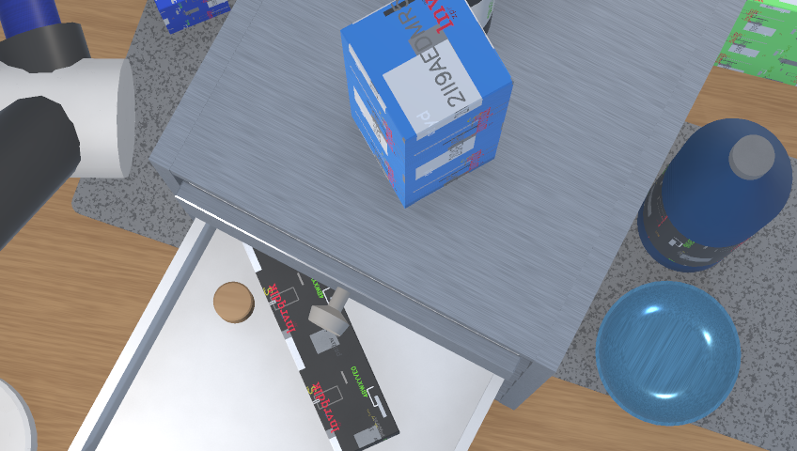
<question>If I'm looking through this camera, how far away is the cylinder located at (233, 302)?</question>
<answer>The cylinder located at (233, 302) is at a depth of 1.31 metres.</answer>
<question>If I'm looking through this camera, how far away is the box located at (326, 358)?</question>
<answer>The box located at (326, 358) is at a depth of 1.28 metres.</answer>
<question>If I'm looking through this camera, how far away is the bowl located at (667, 353)?</question>
<answer>The bowl located at (667, 353) is at a depth of 1.59 metres.</answer>
<question>If I'm looking through this camera, how far away is pixel (700, 117)?</question>
<answer>Pixel (700, 117) is at a depth of 1.63 metres.</answer>
<question>If I'm looking through this camera, how far away is pixel (54, 9)?</question>
<answer>Pixel (54, 9) is at a depth of 1.53 metres.</answer>
<question>If I'm looking through this camera, how far away is pixel (657, 398)?</question>
<answer>Pixel (657, 398) is at a depth of 1.59 metres.</answer>
<question>How far into the scene is pixel (397, 284), counting from the camera?</question>
<answer>In camera coordinates, pixel (397, 284) has a depth of 1.16 metres.</answer>
<question>How far does pixel (583, 225) lie from the point of view of this shot?</question>
<answer>From the lens, pixel (583, 225) is about 1.17 metres away.</answer>
